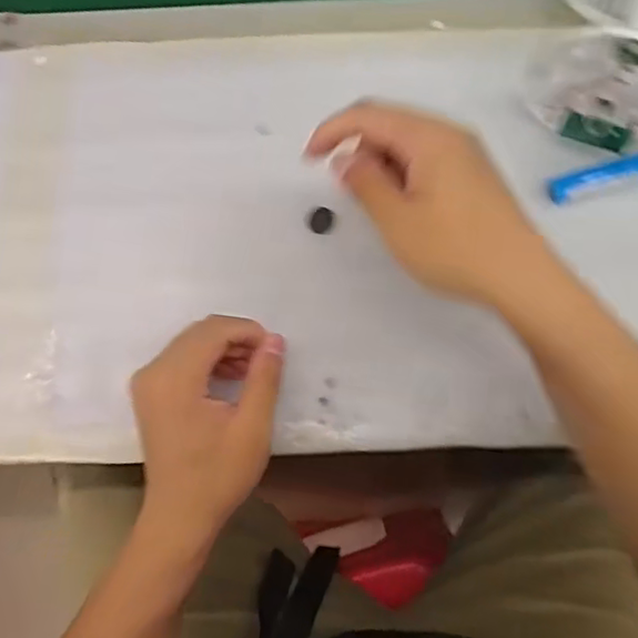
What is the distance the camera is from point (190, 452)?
369 millimetres

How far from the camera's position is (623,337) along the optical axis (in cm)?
31.9

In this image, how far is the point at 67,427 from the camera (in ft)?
1.483

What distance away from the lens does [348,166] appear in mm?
344

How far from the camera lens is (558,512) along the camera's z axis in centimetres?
59.6

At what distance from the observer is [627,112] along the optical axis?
0.444m

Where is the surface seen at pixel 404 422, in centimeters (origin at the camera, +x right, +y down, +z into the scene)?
(5.3, 6.3, 43.3)

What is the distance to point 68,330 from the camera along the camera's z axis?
0.447 metres

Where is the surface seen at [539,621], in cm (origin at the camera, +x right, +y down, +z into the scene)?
(17.4, 23.7, 56.5)

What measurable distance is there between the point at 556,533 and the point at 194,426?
36.0 centimetres

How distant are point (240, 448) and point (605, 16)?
0.383m

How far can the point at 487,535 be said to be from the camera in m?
0.623

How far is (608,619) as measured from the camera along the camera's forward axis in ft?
1.760

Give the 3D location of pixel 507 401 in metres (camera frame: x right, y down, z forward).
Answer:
(0.117, 0.049, 0.433)

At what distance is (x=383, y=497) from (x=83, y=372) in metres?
0.561

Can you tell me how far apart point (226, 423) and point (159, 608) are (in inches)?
4.06

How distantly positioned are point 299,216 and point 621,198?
0.234 meters

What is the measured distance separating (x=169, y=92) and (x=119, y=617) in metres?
0.339
